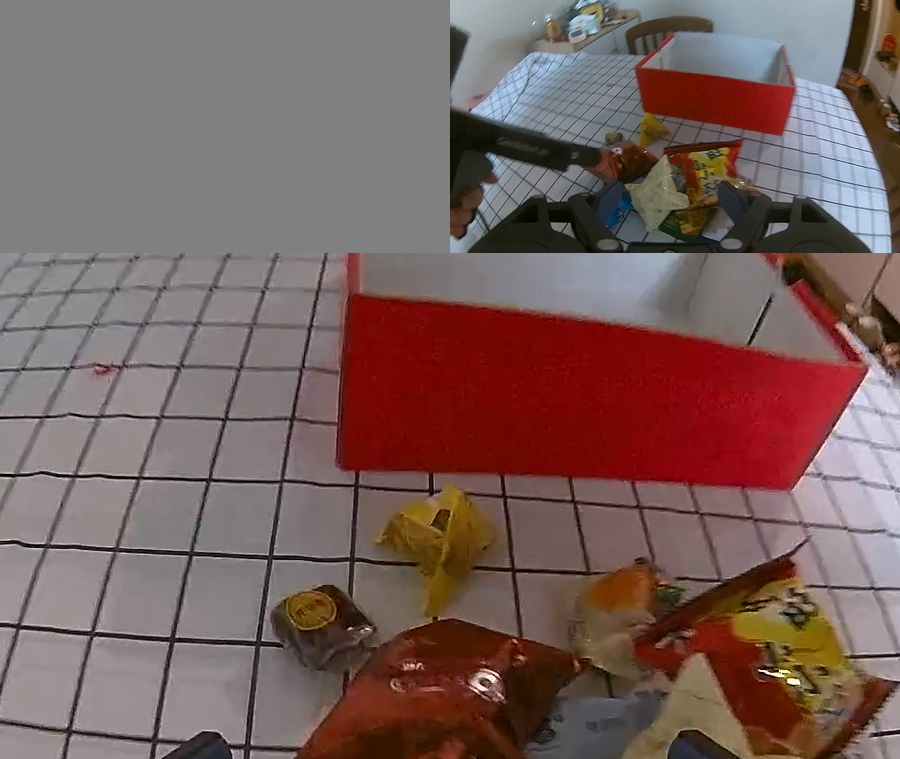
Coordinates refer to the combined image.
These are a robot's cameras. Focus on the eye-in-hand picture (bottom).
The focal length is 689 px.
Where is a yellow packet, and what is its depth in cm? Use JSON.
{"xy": [440, 538], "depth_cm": 28.6}
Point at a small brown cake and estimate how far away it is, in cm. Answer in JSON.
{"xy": [321, 624], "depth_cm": 26.5}
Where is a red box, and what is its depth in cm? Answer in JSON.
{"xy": [585, 423], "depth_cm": 33.8}
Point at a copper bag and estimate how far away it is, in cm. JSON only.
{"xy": [440, 725], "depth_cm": 21.0}
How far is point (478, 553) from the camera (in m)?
0.31
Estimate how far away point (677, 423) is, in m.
0.34
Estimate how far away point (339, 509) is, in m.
0.34
